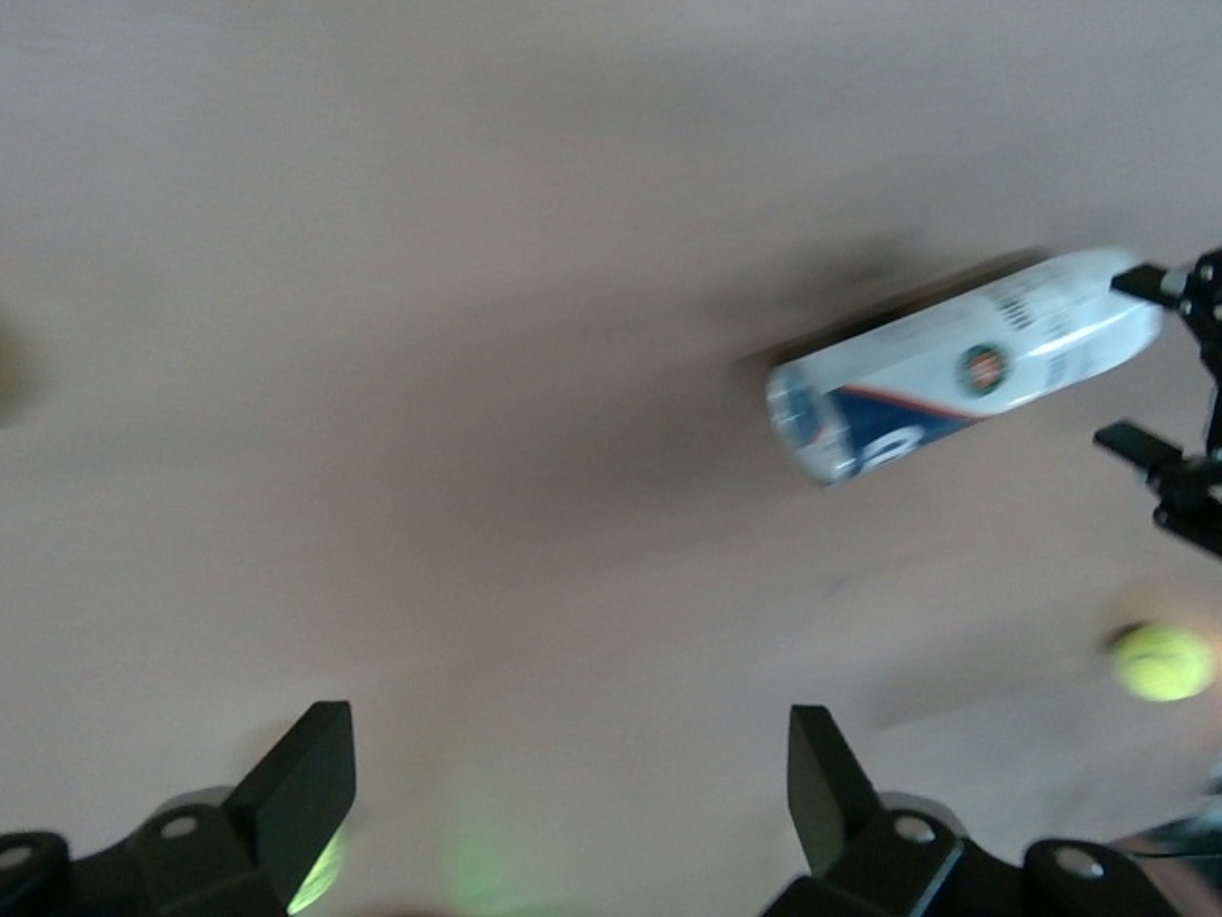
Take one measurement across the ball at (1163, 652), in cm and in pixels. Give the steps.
Real span: about 6.9 cm
Edge pixels: (1163, 625), (1163, 702)
Span in pixels = 702 - 625 = 77 px
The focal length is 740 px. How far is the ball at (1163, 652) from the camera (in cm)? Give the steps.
Depth = focal length * real span / span in pixels = 740 * 6.9 / 77 = 66.3 cm
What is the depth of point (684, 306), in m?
0.406
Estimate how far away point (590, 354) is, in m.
0.404
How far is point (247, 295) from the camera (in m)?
0.343
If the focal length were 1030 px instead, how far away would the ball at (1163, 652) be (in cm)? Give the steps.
Depth = focal length * real span / span in pixels = 1030 * 6.9 / 77 = 92.3 cm
